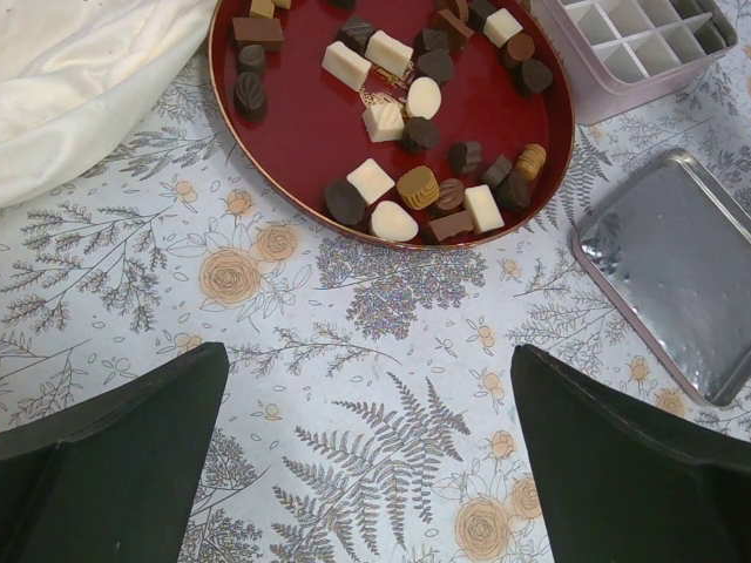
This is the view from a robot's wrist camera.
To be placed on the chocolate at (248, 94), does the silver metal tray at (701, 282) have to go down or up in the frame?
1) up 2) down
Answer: 1
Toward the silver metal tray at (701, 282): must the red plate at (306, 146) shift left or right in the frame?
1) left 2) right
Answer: 2
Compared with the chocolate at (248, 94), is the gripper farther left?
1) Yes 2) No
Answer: 2
